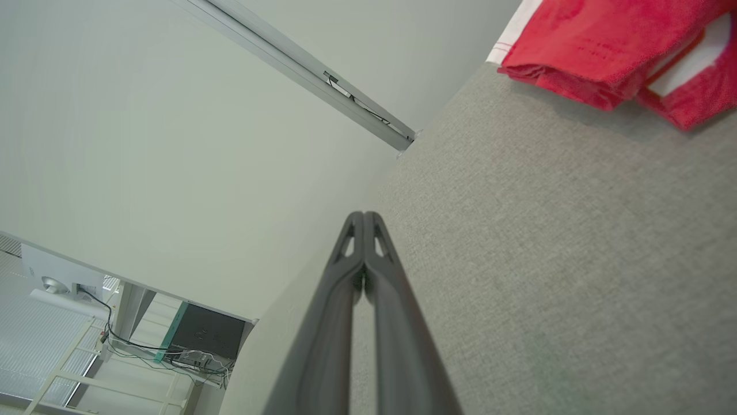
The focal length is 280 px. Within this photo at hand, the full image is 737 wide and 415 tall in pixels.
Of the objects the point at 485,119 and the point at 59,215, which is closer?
the point at 485,119

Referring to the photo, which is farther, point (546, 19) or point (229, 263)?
point (229, 263)

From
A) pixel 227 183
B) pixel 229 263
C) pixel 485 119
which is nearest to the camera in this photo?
pixel 485 119

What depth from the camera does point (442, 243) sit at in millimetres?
237

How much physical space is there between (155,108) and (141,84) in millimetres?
57

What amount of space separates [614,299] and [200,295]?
131.0 centimetres

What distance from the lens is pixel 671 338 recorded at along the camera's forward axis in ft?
0.35

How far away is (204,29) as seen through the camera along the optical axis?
21.99 inches

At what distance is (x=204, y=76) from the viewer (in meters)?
0.61

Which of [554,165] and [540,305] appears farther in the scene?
[554,165]

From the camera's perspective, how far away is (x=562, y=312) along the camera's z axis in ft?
0.47

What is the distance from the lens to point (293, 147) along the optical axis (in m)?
0.72

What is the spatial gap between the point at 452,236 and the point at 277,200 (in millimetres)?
683

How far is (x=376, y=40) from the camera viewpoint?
57.3 centimetres

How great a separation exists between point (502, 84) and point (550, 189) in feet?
0.50

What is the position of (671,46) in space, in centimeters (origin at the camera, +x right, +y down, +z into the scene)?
(13.1, -6.9, 11.5)

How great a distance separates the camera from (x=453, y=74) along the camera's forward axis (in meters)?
0.61

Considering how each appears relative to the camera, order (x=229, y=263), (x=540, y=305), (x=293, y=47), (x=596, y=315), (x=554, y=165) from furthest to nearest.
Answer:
(x=229, y=263)
(x=293, y=47)
(x=554, y=165)
(x=540, y=305)
(x=596, y=315)

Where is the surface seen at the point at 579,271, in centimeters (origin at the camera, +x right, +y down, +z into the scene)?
(10.9, 3.4, 14.4)

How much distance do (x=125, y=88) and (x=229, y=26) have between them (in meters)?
0.30

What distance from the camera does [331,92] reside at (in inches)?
25.35

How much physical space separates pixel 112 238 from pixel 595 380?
124.9cm

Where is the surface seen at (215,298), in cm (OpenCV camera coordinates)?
(-62.2, 37.8, 113.9)
